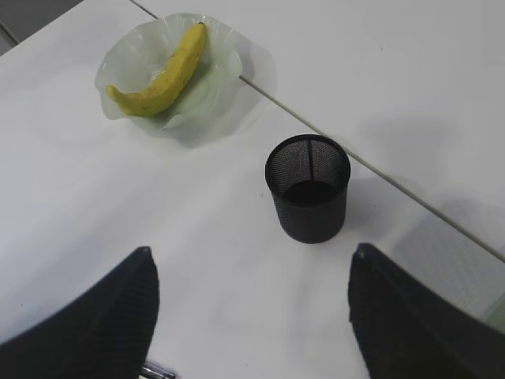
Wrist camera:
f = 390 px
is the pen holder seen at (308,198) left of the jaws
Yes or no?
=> no
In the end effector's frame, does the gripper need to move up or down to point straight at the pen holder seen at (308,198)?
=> down
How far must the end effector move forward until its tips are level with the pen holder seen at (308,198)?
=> approx. 31.3 centimetres
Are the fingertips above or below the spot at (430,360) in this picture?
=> above
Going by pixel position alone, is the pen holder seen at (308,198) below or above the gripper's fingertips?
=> above
